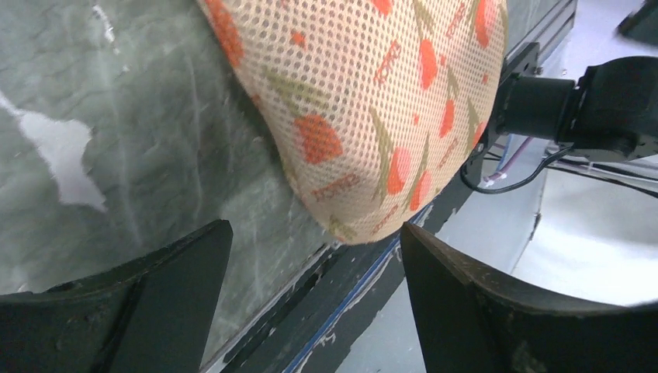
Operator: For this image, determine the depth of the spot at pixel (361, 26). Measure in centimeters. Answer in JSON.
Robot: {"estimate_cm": 12.1}
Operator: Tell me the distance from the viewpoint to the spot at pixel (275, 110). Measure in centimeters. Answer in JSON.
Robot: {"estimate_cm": 12.0}
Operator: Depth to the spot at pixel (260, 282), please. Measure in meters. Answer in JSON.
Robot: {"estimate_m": 0.190}
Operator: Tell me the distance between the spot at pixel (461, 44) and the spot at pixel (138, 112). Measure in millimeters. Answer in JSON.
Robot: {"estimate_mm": 160}
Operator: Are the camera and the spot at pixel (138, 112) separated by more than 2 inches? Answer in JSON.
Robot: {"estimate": true}
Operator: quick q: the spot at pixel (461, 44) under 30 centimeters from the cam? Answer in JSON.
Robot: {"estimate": true}
